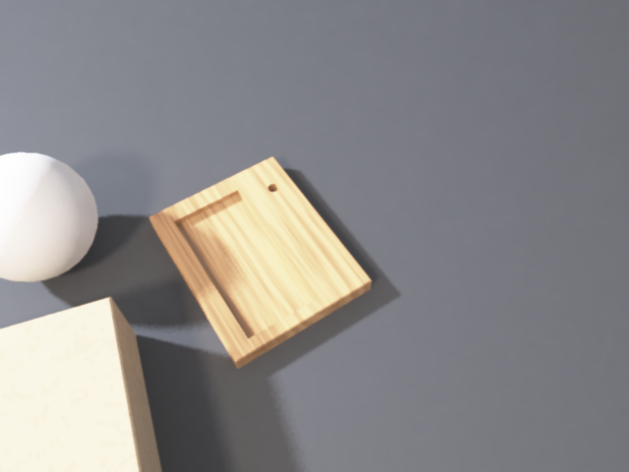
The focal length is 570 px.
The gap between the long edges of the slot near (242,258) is 35 mm.
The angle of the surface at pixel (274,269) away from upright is 90 deg.
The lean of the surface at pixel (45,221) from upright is 39 deg.
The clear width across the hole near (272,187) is 5 mm.
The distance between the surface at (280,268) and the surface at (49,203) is 102 mm.
